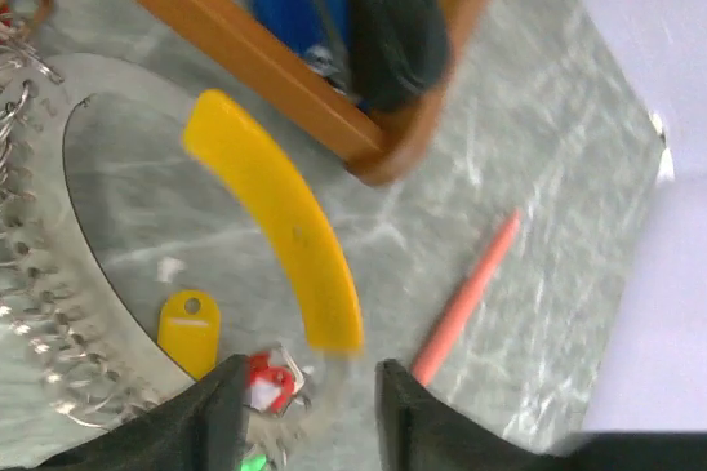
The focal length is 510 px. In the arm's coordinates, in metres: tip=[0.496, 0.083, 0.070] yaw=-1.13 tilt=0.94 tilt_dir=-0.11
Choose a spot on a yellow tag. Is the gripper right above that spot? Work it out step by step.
Yellow tag: pixel (191, 316)
Where the gripper would land: (231, 332)
Gap right in the picture: about -0.017 m
Gap up in the picture: about 0.008 m
Picture right, in the arm's axes = (cos(yaw), sin(yaw)) = (cos(-1.13), sin(-1.13)) = (0.427, -0.904)
Picture up, in the arm's axes = (-sin(yaw), cos(yaw)) = (0.904, 0.427)
Move = gap right * picture right + gap up * picture up = -0.017 * (0.427, -0.904) + 0.008 * (0.904, 0.427) = (0.000, 0.019) m
New position = tip + move = (0.496, 0.083) + (0.000, 0.019) = (0.496, 0.102) m
Length of the move = sqrt(0.000^2 + 0.019^2) = 0.019 m
Lined up (within 0.02 m)? 0.019 < 0.02, so yes
